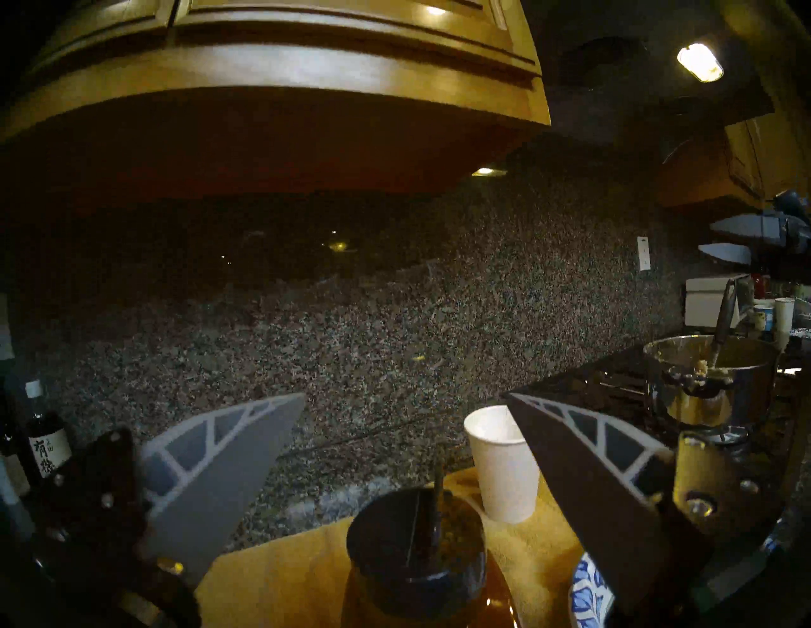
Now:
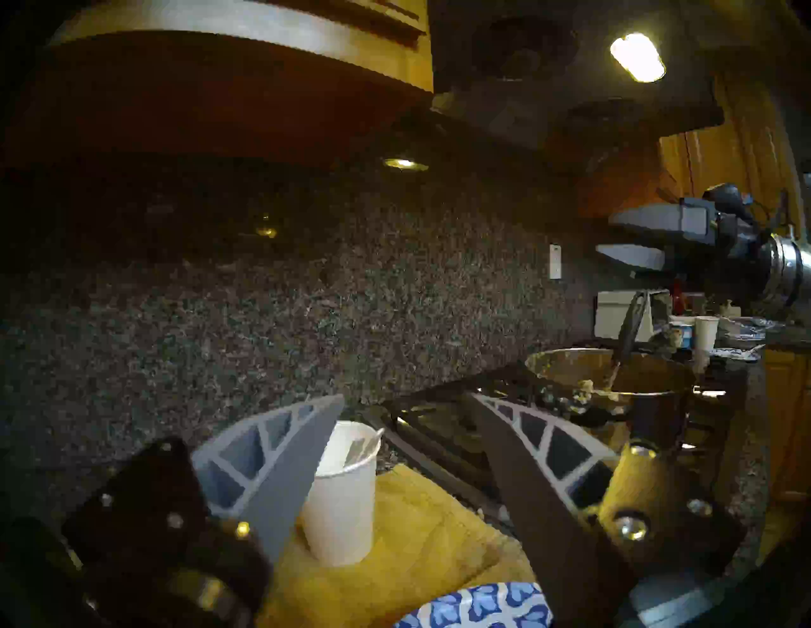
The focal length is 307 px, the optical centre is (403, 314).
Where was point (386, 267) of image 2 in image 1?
[494, 273]
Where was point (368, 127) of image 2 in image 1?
[488, 155]
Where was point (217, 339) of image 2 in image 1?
[363, 346]
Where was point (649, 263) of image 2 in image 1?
[739, 259]
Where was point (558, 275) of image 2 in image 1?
[647, 266]
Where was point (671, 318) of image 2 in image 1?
[754, 302]
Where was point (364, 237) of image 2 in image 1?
[473, 247]
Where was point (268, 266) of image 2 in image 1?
[399, 281]
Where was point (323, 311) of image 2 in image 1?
[444, 317]
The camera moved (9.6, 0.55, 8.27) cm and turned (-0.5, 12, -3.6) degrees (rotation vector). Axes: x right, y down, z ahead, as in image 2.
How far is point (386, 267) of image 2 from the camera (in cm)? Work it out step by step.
In image 1: (494, 273)
Lens distortion: small
Corrected for the turn = (494, 273) rotated by (0.5, -12, 3.6) degrees = (430, 276)
Shift in x = 430 − 386 = 44 px
Pixels from centre = 430 − 403 = 27 px
Depth = (focal length × move right − pixels from centre × move ahead) ÷ shift = (307 × 9.6 − 27 × 8.27) ÷ 44 = (2947.2 − 223.29) ÷ 44 = 2723.91 ÷ 44 = 61.9 cm
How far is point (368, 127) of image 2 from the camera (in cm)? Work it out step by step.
In image 1: (488, 155)
Lens distortion: too large to triangulate
Depth ≈ 39.2 cm
